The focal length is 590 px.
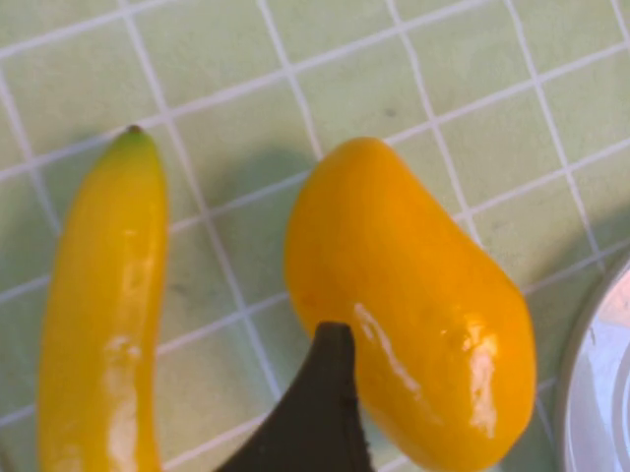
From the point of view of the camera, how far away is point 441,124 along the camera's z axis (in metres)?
0.226

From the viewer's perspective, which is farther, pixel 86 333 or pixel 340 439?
pixel 86 333

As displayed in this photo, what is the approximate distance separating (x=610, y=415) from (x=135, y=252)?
0.191 metres

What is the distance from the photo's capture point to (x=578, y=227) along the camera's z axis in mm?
234

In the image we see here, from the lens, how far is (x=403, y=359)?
0.162 meters

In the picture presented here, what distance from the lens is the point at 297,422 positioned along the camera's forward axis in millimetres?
76

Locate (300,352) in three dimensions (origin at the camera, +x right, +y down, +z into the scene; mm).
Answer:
(-4, 40, 217)

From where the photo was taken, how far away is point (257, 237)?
0.702 ft

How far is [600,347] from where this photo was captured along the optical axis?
0.234 m

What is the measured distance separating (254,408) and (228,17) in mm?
140

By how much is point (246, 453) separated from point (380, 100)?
176 millimetres

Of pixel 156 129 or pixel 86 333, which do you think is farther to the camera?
pixel 156 129

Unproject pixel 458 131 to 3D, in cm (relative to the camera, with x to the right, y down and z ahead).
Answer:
(5.6, -4.3, 22.8)

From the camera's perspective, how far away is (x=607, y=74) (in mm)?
240

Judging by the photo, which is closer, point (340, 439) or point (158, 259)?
point (340, 439)

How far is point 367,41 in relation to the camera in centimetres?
22.2

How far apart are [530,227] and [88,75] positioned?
169mm

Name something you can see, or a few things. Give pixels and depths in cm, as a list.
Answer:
- banana (103, 315): 16.9 cm
